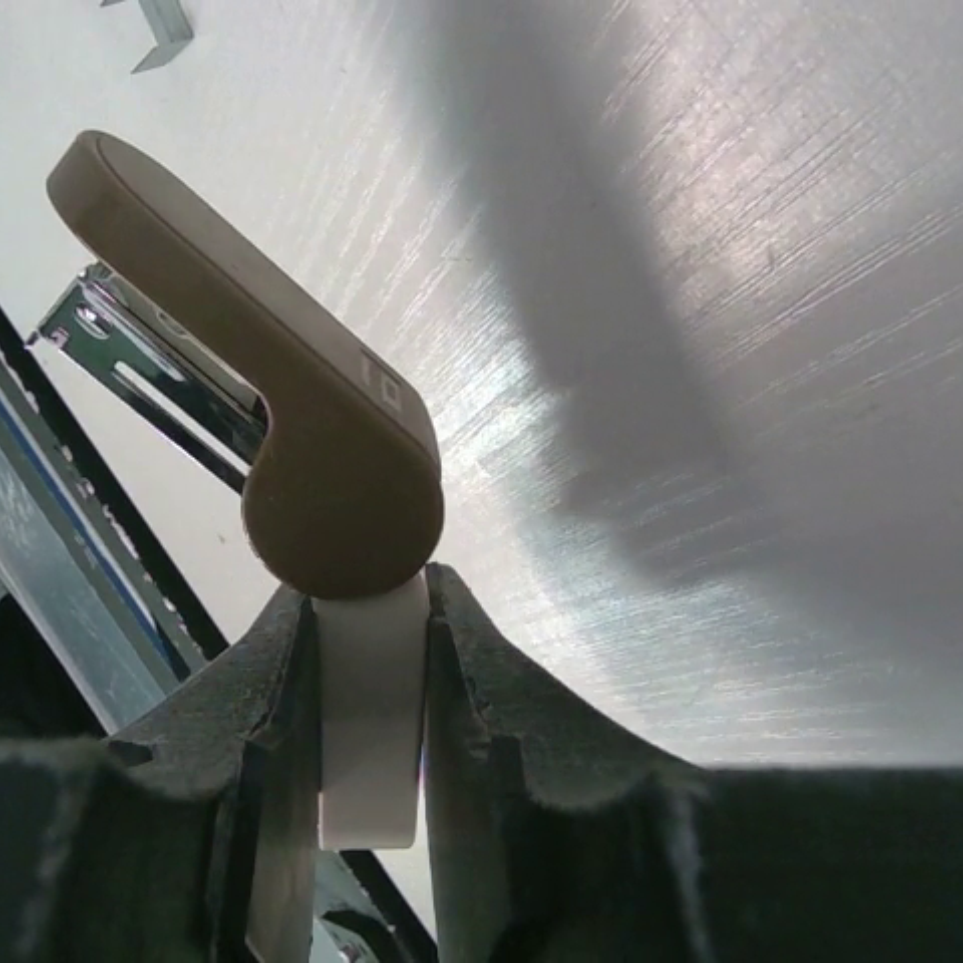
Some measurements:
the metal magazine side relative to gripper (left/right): left
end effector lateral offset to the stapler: left: 1.2 centimetres
